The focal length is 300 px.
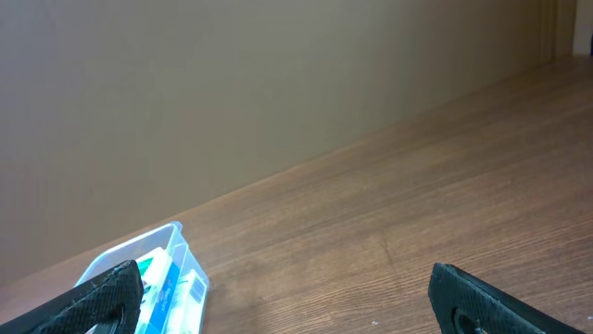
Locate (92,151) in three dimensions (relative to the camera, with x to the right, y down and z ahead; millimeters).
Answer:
(-396, -28, 586)

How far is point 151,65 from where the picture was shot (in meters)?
0.52

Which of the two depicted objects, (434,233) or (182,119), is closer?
(434,233)

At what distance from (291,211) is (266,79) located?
24.2 centimetres

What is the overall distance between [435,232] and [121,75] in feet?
1.81

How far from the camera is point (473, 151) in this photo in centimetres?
43.2

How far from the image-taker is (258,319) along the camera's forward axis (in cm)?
32.9

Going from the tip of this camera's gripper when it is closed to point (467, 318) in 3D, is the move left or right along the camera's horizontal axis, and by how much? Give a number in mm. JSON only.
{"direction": "right", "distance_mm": 46}

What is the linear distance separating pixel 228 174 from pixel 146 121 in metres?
0.19

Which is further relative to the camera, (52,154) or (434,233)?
(52,154)

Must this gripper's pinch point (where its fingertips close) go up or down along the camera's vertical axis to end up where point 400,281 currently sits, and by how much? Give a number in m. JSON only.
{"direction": "down", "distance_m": 0.081}

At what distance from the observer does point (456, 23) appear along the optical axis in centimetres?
52.1

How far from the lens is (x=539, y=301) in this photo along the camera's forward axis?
0.23m

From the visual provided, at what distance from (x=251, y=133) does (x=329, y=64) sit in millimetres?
195

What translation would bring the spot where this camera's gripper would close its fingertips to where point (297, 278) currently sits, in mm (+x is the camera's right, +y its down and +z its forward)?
(5, 99, 262)

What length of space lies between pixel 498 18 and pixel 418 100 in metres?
0.19

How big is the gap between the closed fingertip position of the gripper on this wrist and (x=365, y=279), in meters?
0.25

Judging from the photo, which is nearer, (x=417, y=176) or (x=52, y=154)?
(x=417, y=176)

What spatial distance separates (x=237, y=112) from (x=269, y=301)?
0.35 m

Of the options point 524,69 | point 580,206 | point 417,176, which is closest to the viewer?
point 580,206

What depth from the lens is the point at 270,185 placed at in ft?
1.98

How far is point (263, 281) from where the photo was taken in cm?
37.7

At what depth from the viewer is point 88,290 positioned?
0.231 ft

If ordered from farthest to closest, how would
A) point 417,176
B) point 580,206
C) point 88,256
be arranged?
1. point 88,256
2. point 417,176
3. point 580,206

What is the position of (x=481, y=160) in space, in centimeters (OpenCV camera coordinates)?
(25.6, -0.8, 40.8)

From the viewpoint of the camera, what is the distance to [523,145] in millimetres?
398

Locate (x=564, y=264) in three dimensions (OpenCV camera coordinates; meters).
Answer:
(0.227, 0.083, 0.250)
